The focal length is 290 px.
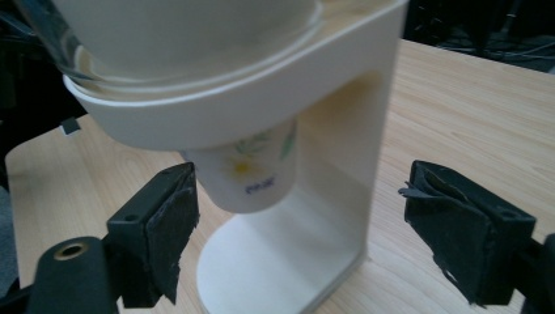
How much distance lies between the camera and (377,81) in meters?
0.115

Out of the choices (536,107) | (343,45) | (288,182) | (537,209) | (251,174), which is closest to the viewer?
(343,45)

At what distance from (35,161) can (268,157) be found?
0.407 m

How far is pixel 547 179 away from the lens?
10.05 inches

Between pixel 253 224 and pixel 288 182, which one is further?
pixel 253 224

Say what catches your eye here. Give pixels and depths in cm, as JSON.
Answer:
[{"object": "white paper cup", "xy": [253, 170], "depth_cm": 12.4}]

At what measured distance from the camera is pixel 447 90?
368mm

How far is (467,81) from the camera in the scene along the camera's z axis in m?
0.375

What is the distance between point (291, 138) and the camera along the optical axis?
0.130 metres

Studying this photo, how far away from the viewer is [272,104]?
0.281ft

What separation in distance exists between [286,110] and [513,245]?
0.066 m

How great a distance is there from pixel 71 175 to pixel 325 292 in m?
0.329

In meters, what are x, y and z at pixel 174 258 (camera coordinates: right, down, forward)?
(-0.027, 0.027, 0.076)

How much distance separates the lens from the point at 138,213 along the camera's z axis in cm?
6.6

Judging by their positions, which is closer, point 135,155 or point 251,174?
point 251,174

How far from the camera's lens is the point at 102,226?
28.4 centimetres

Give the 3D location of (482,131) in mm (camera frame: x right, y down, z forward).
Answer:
(224, -28, 308)

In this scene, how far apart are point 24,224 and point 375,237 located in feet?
1.168
